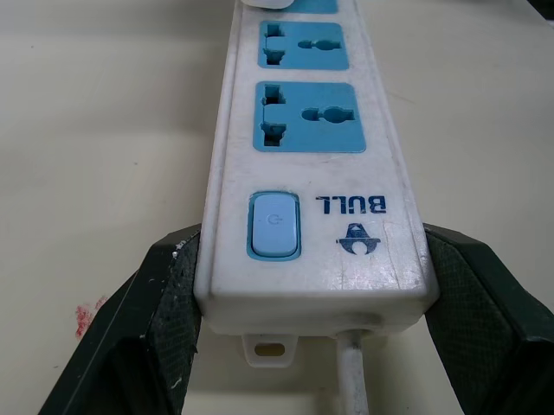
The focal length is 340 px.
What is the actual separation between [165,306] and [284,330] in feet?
0.113

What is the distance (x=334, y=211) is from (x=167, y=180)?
7.6 centimetres

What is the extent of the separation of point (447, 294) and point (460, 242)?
0.012m

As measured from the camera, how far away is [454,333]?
2.83 inches

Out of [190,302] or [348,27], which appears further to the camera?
[348,27]

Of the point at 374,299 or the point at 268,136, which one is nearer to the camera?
the point at 374,299

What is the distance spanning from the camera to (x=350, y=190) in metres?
0.089

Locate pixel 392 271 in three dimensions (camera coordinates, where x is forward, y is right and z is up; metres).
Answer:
(0.078, 0.026, -0.014)

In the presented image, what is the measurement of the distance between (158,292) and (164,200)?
7.1cm

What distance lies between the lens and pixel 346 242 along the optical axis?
0.268 feet

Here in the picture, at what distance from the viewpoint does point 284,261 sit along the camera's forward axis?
7.8 cm

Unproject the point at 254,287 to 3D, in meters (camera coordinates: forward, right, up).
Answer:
(0.074, -0.005, -0.017)

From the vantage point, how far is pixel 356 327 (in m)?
0.085

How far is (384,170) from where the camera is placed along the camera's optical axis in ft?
0.306

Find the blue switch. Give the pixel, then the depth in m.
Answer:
[274, 226], 0.083 m

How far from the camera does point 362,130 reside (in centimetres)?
10.2

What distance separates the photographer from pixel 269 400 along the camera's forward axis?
9.5 cm

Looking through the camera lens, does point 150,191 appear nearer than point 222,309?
No
